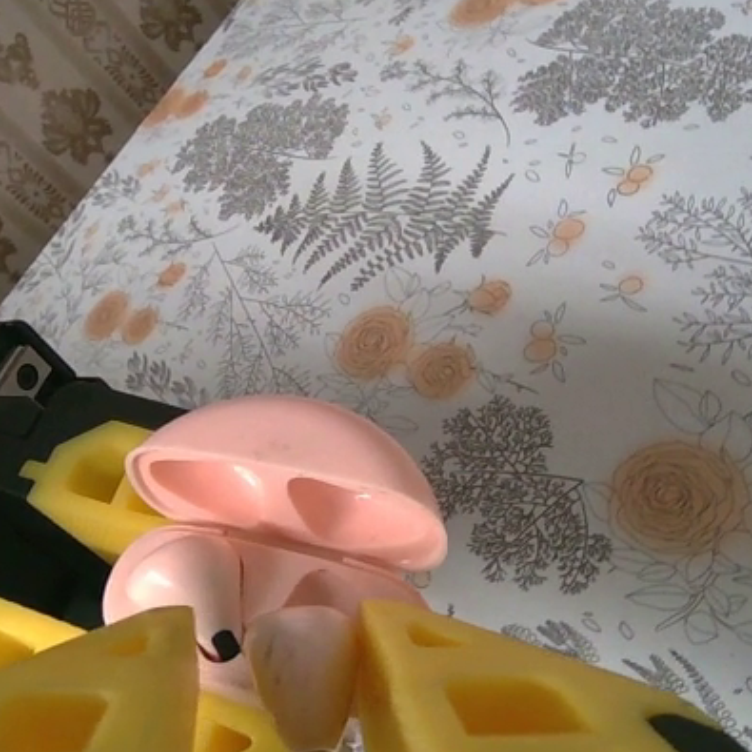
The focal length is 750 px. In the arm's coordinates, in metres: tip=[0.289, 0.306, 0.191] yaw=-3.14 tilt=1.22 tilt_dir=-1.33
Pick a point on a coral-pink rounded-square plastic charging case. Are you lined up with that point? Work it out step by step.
Coral-pink rounded-square plastic charging case: pixel (292, 478)
Spot straight below the gripper: (279, 638)
Error right in the picture ≈ 0.005 m
Error up in the picture ≈ 0.019 m
Picture right, in the arm's axes = (cos(yaw), sin(yaw)) = (cos(-3.14), sin(-3.14)) = (-1.000, -0.002)
Picture up, in the arm's axes = (-sin(yaw), cos(yaw)) = (0.002, -1.000)
Move = error right × picture right + error up × picture up = 0.005 × (-1.000, -0.002) + 0.019 × (0.002, -1.000) = (-0.005, -0.019) m
Goal = tip + move = (0.289, 0.306) + (-0.005, -0.019) = (0.284, 0.287) m
Distance to move = √((-0.005)² + (-0.019)²) = 0.01965 m
Lined up (within 0.02 m)? 0.01965 < 0.02, so yes
